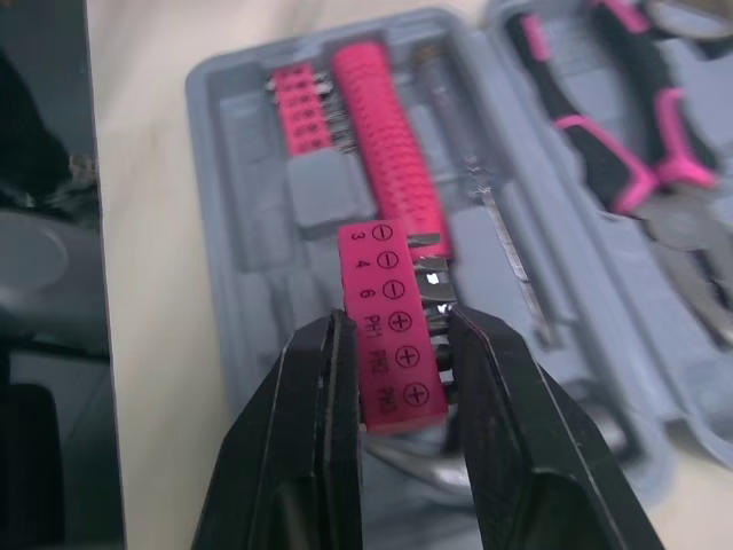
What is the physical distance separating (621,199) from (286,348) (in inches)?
5.61

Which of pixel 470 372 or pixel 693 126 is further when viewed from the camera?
pixel 693 126

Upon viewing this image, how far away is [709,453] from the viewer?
141 millimetres

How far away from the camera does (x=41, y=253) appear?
0.315 meters

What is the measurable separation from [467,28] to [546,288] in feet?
0.384

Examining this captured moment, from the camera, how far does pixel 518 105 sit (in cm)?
17.9

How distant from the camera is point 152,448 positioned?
0.160 metres

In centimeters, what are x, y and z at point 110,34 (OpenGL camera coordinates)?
(-13.4, 12.0, -23.4)

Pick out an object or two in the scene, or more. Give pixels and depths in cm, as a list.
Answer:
- pink bit holder (385, 288): 10.2 cm

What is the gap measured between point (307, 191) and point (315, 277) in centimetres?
3.2

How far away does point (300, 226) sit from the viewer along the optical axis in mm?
166

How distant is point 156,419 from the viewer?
0.535 ft

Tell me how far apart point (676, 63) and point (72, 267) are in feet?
1.265

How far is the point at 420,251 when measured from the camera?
0.402 feet

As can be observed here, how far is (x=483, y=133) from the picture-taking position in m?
0.182

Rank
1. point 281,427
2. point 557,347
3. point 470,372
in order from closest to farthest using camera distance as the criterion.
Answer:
point 281,427, point 470,372, point 557,347

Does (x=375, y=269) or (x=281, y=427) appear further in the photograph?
(x=375, y=269)

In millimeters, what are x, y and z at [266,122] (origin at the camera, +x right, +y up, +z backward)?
(-45, 64, -199)
